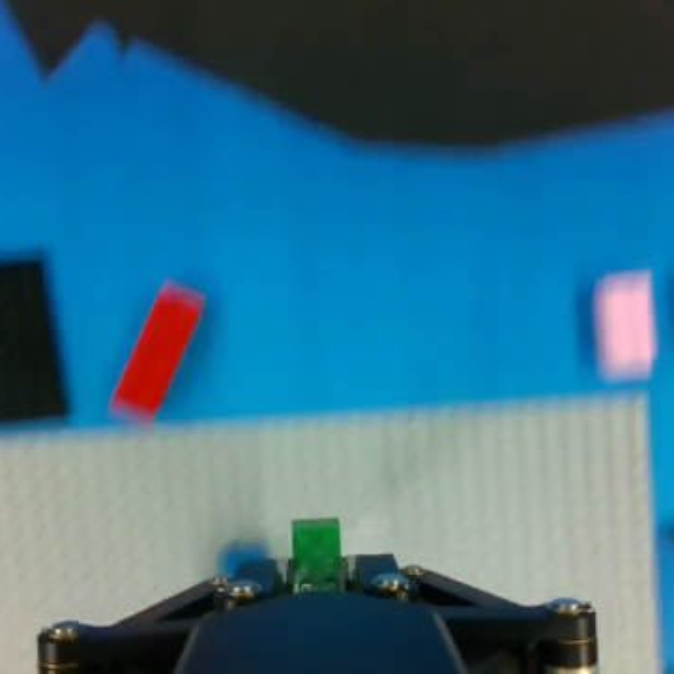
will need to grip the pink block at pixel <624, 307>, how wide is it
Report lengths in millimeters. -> Approximately 20 mm
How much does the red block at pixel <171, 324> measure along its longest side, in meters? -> Approximately 0.049 m
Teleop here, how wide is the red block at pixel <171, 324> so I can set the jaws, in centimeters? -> Approximately 1.6 cm
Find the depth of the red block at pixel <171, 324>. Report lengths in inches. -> Approximately 11.7 in
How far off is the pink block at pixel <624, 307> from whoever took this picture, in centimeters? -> Approximately 29.8 cm
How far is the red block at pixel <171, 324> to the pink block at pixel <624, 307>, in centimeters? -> Approximately 15.9 cm
